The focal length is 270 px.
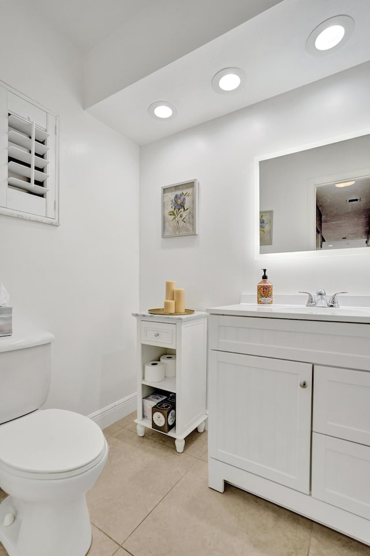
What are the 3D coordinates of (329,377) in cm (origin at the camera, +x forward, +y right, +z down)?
(103, 56, 39)

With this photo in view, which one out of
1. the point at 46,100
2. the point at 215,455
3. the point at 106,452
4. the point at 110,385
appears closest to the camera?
the point at 106,452

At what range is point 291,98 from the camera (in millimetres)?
1586

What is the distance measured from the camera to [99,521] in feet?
3.69

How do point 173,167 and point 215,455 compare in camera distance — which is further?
point 173,167

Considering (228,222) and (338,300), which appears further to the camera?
(228,222)

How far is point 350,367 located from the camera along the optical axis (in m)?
1.00

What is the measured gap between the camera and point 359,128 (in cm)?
141

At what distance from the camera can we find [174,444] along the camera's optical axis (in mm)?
1671

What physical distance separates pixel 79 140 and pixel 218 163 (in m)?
0.93

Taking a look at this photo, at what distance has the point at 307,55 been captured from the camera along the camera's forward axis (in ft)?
4.43

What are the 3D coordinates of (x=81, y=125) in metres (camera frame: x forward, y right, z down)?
(1.75, -0.68, -1.01)

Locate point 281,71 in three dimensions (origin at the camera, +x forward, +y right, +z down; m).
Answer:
(1.45, 0.53, -1.13)

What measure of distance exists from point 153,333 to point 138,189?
1.23 m

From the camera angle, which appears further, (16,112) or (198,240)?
(198,240)

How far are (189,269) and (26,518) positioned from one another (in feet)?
4.91

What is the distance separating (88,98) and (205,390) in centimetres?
211

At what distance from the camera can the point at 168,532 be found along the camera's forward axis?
1.08m

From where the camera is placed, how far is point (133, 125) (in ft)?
6.35

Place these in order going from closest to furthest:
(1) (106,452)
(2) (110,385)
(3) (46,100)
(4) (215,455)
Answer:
(1) (106,452), (4) (215,455), (3) (46,100), (2) (110,385)

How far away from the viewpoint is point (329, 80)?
58.0 inches

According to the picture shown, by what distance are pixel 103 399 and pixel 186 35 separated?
222cm

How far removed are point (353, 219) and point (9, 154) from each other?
1.83 meters
